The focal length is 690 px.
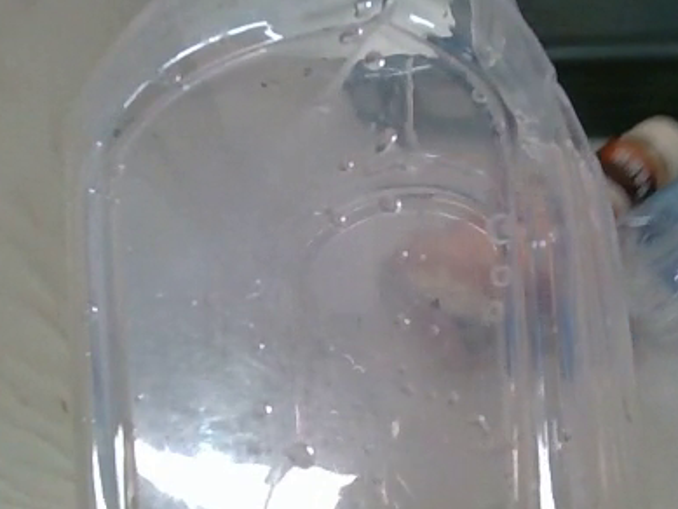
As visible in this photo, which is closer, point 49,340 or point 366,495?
point 366,495

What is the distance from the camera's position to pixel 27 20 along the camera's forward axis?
0.17m

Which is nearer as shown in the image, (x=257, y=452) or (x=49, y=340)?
(x=257, y=452)

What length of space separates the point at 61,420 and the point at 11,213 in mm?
79

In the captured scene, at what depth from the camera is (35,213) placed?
0.19m

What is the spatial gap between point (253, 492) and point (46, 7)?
0.15 meters

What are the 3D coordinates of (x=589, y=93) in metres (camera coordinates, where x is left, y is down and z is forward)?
(-0.126, -0.081, 0.344)

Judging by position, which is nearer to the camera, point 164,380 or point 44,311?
point 164,380

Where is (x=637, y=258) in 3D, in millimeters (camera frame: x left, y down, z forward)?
(-122, 2, 272)

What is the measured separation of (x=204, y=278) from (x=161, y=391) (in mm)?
15

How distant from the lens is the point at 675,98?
0.33 m

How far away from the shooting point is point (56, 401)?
218 mm

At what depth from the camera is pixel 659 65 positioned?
31.8 centimetres

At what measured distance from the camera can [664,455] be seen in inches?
10.36

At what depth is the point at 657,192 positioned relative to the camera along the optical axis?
0.929 ft

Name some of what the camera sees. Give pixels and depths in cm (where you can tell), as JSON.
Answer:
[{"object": "upright clear bottle", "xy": [358, 335]}, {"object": "brown bottle", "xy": [640, 161], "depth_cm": 31.6}]

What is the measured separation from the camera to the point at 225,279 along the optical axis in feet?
0.28
